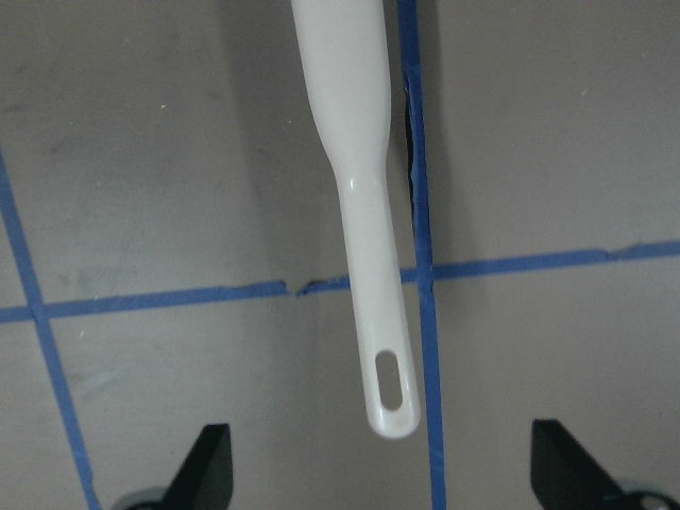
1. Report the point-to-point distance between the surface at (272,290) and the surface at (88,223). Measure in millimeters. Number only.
113
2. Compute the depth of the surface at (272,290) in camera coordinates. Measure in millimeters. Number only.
296
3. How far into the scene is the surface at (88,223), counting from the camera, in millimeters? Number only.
285
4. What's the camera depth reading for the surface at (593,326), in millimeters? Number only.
303
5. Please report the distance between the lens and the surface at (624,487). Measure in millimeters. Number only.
334
